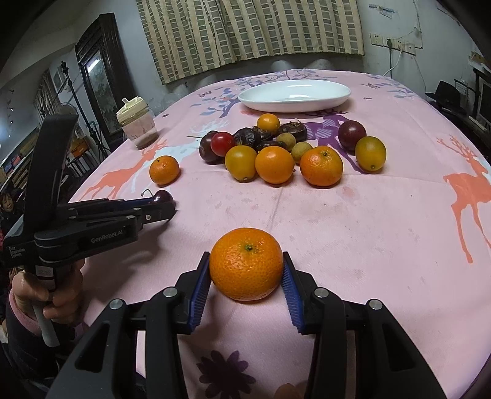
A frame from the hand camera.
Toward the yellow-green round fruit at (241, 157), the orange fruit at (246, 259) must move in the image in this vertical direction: up.
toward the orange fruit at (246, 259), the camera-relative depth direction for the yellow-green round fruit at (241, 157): closer
